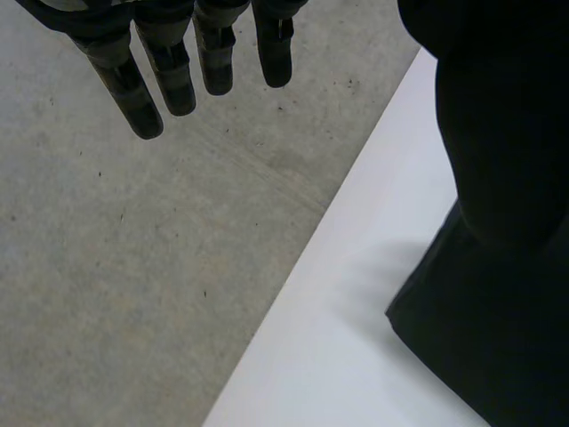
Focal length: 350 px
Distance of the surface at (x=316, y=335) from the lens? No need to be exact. About 36 cm.
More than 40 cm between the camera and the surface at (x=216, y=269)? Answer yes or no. Yes.
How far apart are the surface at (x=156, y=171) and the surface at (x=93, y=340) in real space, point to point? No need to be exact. About 26 cm.
